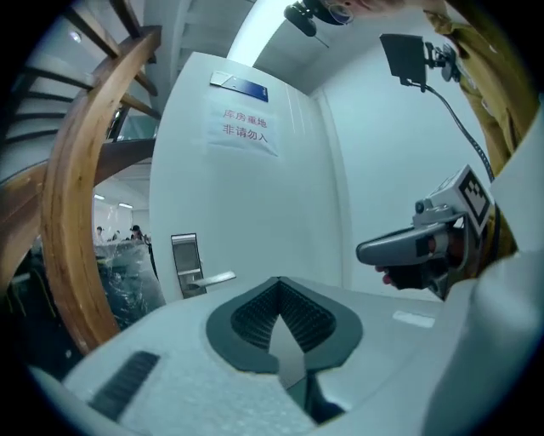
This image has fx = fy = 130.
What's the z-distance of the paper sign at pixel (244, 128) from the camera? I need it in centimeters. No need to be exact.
The camera is 43 centimeters from the paper sign at pixel (244, 128).
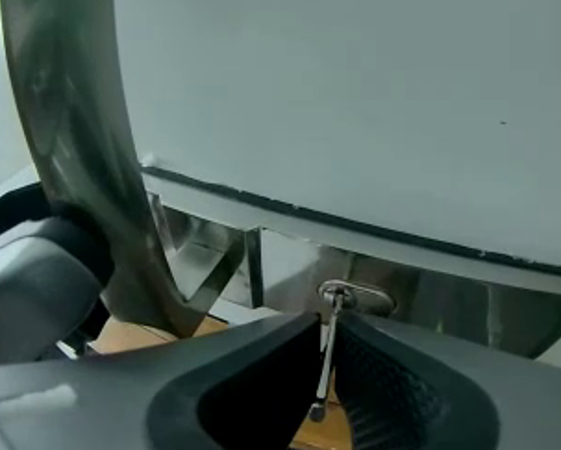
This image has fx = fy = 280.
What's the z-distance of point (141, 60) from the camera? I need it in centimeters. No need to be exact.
The camera is 11 centimeters from point (141, 60).
